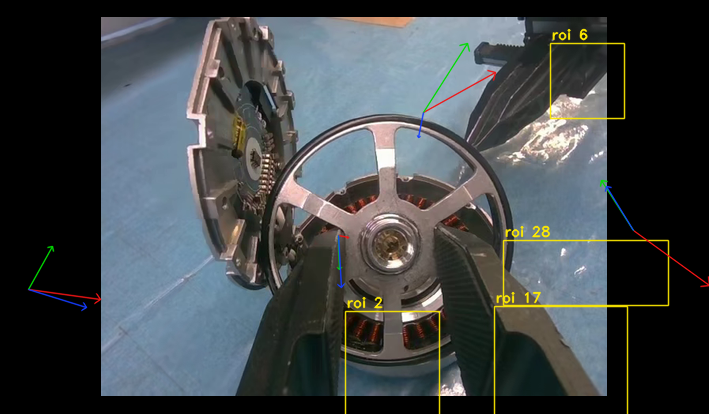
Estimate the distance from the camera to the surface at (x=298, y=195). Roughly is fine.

10 centimetres

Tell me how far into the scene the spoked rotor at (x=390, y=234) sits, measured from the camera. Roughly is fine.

10 centimetres

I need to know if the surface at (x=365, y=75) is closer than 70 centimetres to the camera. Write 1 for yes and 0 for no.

1

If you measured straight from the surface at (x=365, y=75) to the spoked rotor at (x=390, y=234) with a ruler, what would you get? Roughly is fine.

24 centimetres

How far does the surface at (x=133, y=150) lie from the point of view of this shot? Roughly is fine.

26 centimetres

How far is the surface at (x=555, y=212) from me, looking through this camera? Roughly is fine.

17 centimetres

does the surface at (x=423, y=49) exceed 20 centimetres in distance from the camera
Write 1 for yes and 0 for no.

1

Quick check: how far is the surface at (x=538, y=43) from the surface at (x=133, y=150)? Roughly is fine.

31 centimetres

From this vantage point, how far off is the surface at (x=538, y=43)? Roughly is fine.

17 centimetres

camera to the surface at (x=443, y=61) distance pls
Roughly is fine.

30 centimetres

